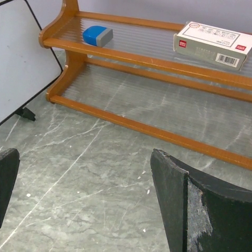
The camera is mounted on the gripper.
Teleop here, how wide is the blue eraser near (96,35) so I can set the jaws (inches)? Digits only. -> 2.4
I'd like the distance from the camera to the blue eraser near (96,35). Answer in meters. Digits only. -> 0.442
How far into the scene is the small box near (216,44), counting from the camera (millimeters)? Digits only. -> 353
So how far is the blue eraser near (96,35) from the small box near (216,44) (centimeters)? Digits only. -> 21.1
